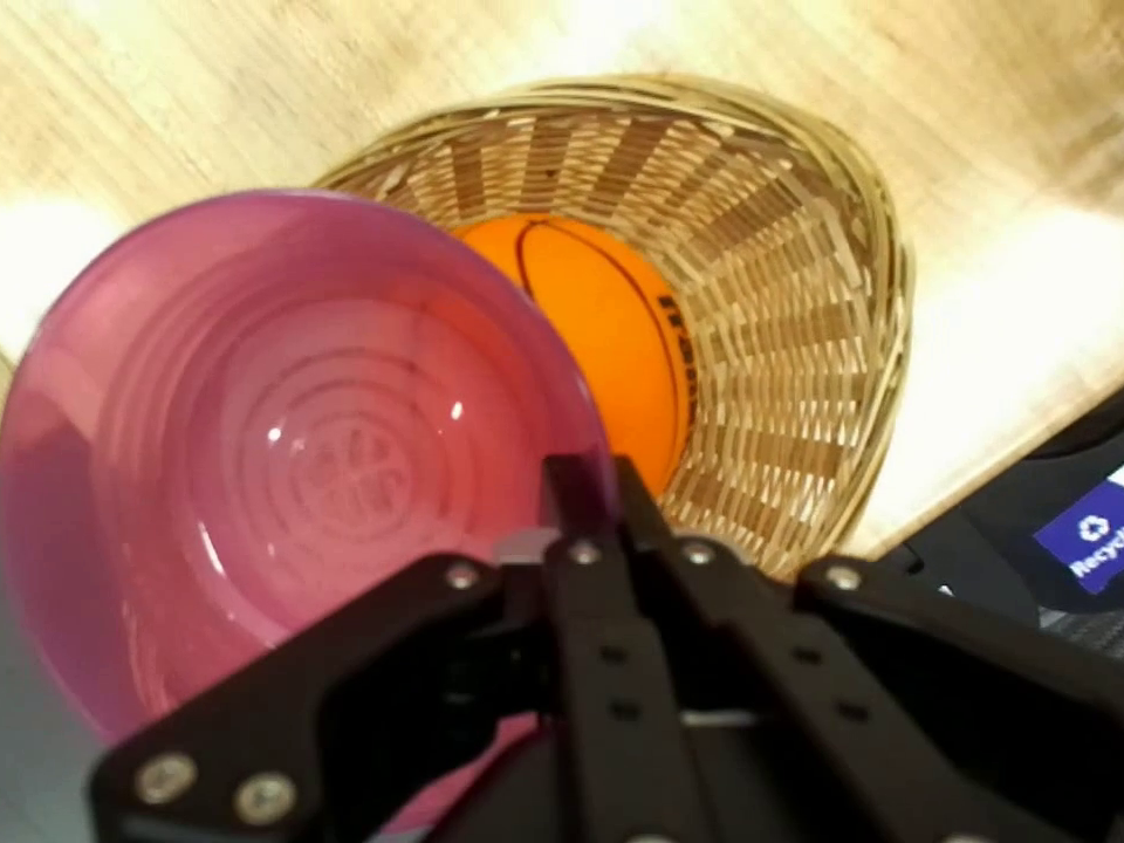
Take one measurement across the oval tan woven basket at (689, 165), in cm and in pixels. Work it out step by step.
Real size: about 12.3 cm
Edge pixels: (509, 92), (886, 448)
Size in the image = sqrt((886 - 509)^2 + (448 - 92)^2) = 519 px
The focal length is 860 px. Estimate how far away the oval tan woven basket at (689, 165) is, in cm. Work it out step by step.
Depth = focal length * real size / size in the image = 860 * 12.3 / 519 = 20.4 cm
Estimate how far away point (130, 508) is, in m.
0.19
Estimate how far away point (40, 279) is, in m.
0.30
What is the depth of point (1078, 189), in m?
0.25
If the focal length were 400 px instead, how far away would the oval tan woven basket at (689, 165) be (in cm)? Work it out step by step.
Depth = focal length * real size / size in the image = 400 * 12.3 / 519 = 9.5 cm
